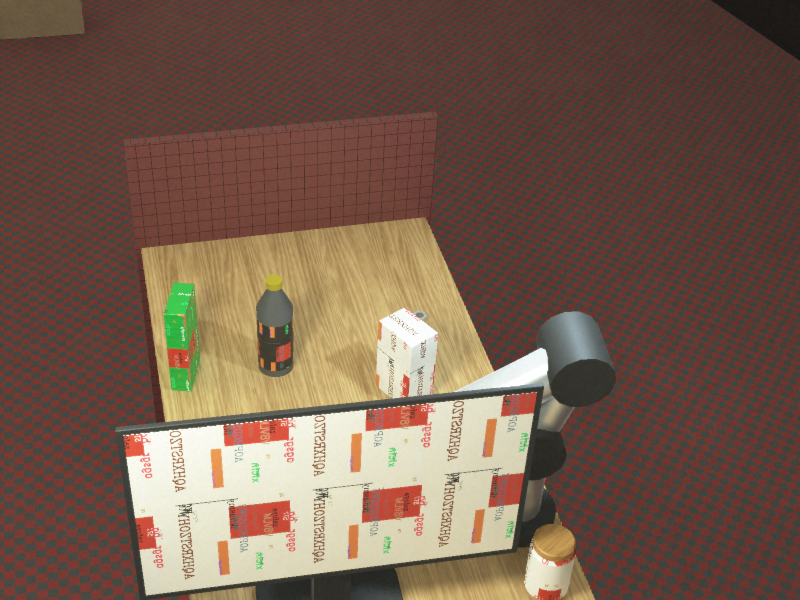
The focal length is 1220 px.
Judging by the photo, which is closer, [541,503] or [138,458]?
[138,458]

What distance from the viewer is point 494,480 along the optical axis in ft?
5.605

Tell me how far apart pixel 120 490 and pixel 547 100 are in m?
2.367

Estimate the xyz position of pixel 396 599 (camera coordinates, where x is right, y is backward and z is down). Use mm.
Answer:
(-5, -1862, 457)

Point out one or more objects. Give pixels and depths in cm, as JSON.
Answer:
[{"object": "box", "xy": [405, 355], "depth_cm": 211.6}, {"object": "bottle", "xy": [275, 329], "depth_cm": 217.0}]

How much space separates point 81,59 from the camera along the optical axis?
4.716 m

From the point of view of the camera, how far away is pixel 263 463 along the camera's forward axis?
1597mm

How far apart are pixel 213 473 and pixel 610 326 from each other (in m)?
2.219

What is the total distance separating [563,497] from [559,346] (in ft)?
4.679

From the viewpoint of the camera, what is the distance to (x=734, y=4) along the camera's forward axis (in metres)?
5.239

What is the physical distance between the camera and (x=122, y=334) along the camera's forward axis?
350.3cm

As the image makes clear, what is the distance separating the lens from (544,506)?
1.986m

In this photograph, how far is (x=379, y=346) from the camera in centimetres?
217.2

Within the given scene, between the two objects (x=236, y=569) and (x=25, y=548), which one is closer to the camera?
(x=236, y=569)

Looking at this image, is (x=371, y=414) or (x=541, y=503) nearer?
(x=371, y=414)

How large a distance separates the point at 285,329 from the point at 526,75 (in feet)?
9.337

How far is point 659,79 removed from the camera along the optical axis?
480.0 cm

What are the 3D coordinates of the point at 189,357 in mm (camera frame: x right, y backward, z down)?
(-372, -2159, 102)
